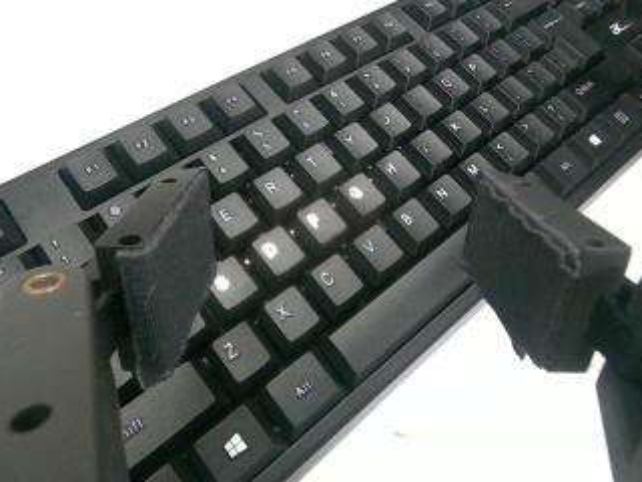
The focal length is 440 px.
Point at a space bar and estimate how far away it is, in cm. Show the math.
Pixel: (380, 328)
Opposite edges: (389, 288), (422, 326)
Size in pixels = √((422 − 389)² + (326 − 288)²) = 50 px
Physical size ≈ 1.6 cm
Depth = focal length × physical size / size in pixels = 440 × 1.6 / 50 = 14.1 cm
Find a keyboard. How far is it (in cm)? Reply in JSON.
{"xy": [344, 137], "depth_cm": 16.5}
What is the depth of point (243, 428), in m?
0.119
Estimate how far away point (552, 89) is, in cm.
19.9
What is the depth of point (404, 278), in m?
0.146
